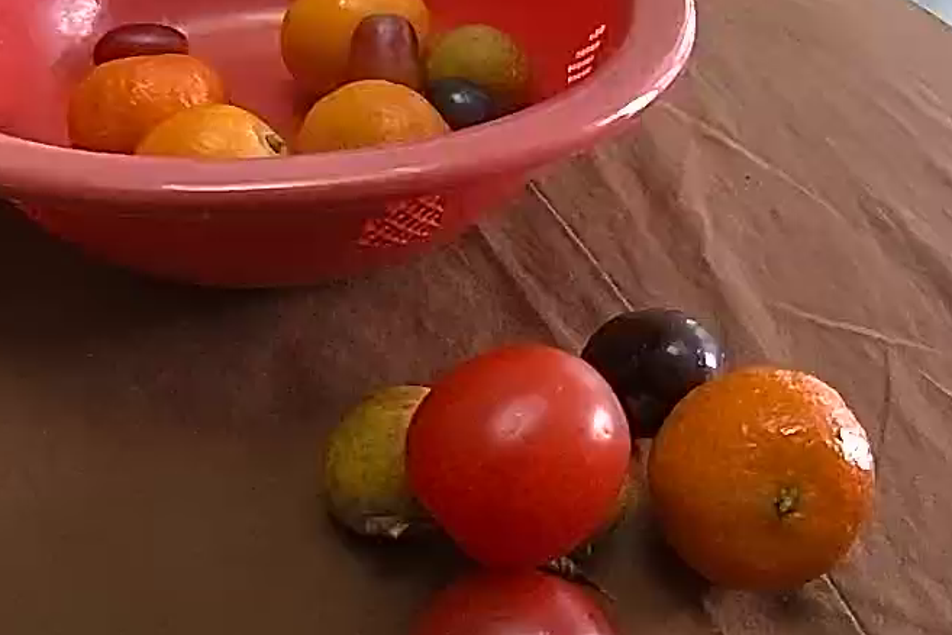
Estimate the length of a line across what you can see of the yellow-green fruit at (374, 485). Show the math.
True size ≈ 2.5 cm
Endpoints: (374, 392), (374, 541)
Apparent size = 541 − 392 = 149 px
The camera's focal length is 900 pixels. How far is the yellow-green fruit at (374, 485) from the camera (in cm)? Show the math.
Depth = focal length × true size ÷ apparent size = 900 × 2.5 ÷ 149 = 15.1 cm
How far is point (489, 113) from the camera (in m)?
0.203
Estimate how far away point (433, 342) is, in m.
0.190
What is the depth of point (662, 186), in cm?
22.9
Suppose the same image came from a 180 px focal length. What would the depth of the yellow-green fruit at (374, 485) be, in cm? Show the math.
Depth = focal length × true size ÷ apparent size = 180 × 2.5 ÷ 149 = 3.0 cm
